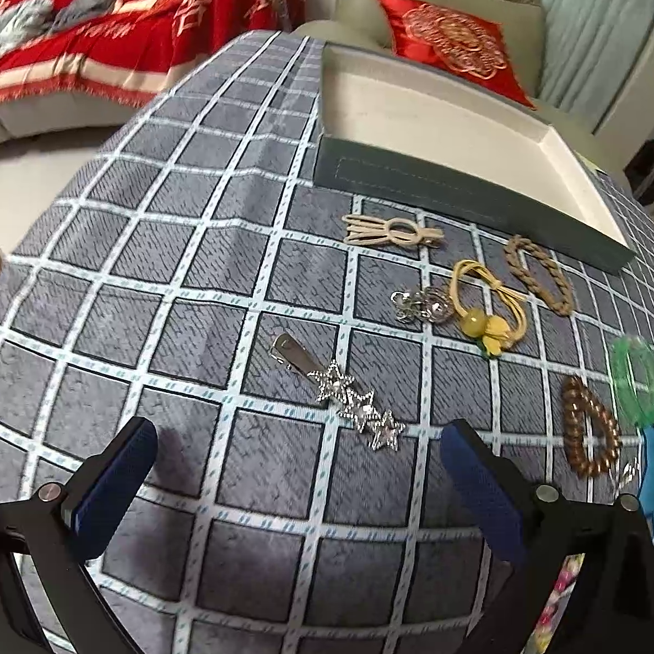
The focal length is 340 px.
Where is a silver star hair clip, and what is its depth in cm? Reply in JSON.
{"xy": [338, 387], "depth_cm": 13.1}
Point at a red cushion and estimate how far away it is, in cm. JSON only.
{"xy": [442, 46], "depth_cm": 58.5}
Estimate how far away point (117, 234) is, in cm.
15.3
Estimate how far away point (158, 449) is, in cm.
11.2
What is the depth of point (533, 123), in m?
0.280
